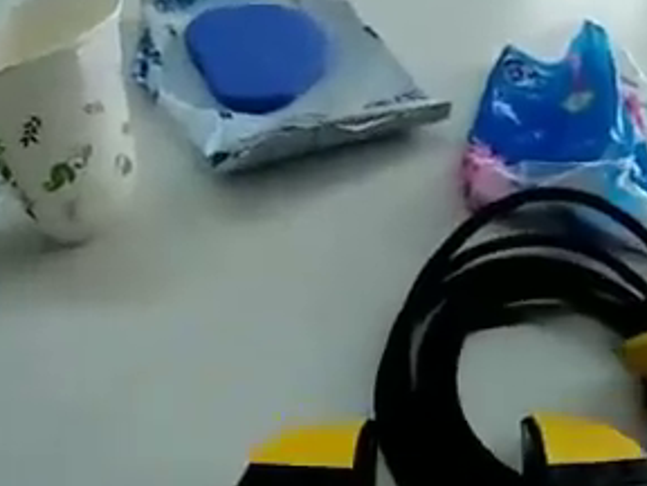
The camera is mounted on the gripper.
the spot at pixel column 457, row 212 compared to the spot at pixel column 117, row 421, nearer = spot at pixel column 117, row 421
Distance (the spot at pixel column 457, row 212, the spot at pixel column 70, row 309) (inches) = 6.0
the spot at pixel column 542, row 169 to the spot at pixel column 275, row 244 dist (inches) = 4.0
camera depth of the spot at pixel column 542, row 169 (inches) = 6.2
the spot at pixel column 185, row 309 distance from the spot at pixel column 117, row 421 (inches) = 1.8
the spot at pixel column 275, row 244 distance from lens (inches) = 6.8
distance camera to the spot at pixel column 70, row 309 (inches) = 6.1
